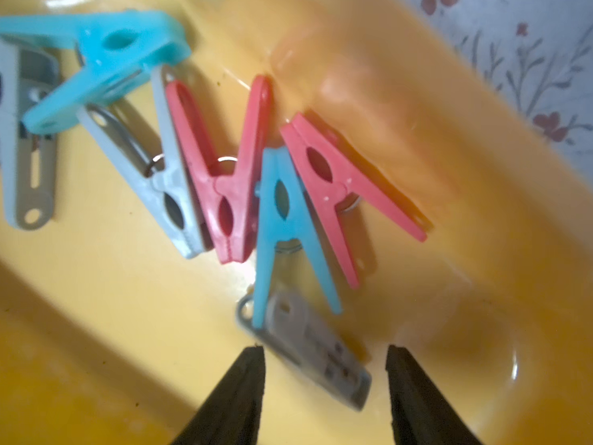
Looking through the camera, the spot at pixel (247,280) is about 108 millimetres away.
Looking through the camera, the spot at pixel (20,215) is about 101 millimetres away.
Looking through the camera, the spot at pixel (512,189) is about 89 millimetres away.
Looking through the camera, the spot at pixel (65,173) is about 106 millimetres away.
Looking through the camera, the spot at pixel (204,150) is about 88 millimetres away.
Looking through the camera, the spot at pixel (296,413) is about 120 millimetres away.
